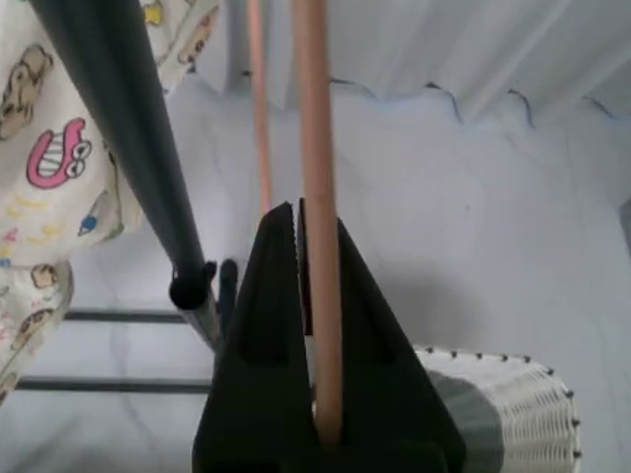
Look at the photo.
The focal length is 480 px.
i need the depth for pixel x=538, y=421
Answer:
26.7 inches.
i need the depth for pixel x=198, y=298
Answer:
11.5 inches.
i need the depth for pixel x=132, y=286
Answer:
39.0 inches.
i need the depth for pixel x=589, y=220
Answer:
48.2 inches.
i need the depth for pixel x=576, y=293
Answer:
45.8 inches.
